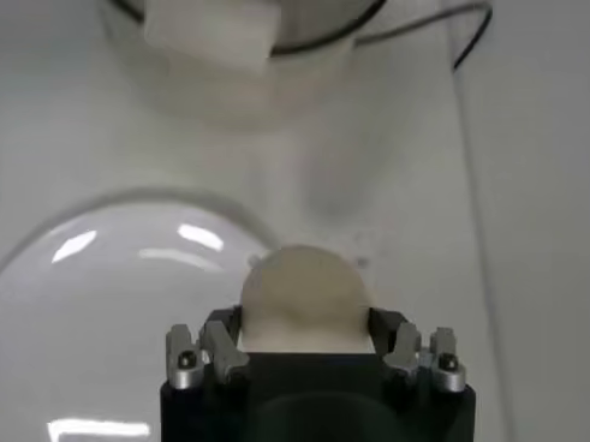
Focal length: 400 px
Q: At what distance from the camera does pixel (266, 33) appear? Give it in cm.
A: Approximately 25.8 cm.
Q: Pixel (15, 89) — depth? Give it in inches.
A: About 16.1 in from the camera.
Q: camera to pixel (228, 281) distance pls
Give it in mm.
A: 394 mm from the camera.
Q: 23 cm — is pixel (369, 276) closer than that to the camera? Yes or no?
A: No
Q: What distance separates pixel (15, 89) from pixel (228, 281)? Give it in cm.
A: They're about 30.3 cm apart.
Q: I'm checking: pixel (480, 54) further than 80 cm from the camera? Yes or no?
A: No
